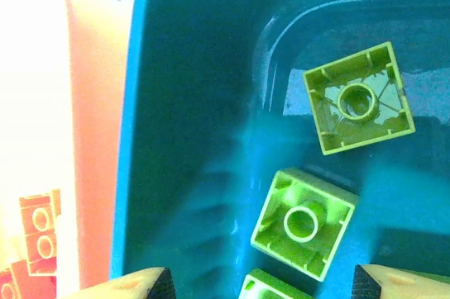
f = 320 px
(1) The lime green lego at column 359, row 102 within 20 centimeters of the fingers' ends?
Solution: yes
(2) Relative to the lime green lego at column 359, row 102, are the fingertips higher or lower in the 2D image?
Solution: lower
